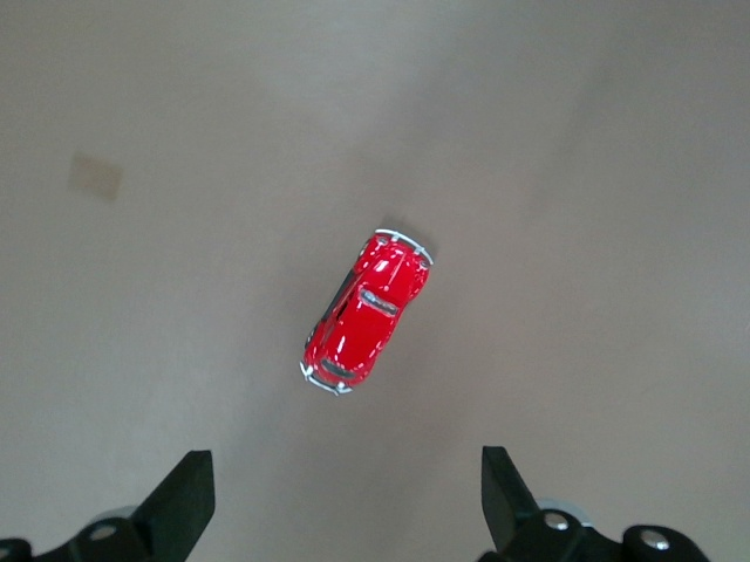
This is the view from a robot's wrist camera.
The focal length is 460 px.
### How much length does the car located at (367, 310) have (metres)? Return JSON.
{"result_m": 0.125}

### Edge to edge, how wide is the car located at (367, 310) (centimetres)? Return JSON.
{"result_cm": 4.5}

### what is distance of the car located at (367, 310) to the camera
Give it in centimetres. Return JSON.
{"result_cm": 28.0}

